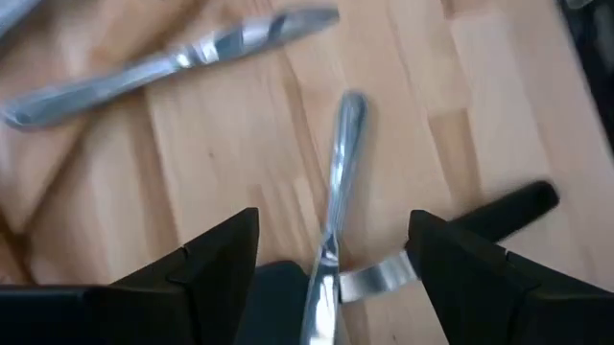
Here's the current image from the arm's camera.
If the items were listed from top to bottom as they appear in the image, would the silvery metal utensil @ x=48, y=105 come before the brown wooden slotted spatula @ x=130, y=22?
no
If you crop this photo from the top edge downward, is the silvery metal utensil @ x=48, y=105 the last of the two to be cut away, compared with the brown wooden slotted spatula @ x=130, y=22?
yes
